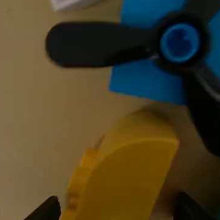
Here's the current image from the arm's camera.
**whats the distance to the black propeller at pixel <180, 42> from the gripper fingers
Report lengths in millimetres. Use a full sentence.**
The Euclidean distance from the gripper fingertips to the black propeller at pixel <180, 42> is 66 mm.

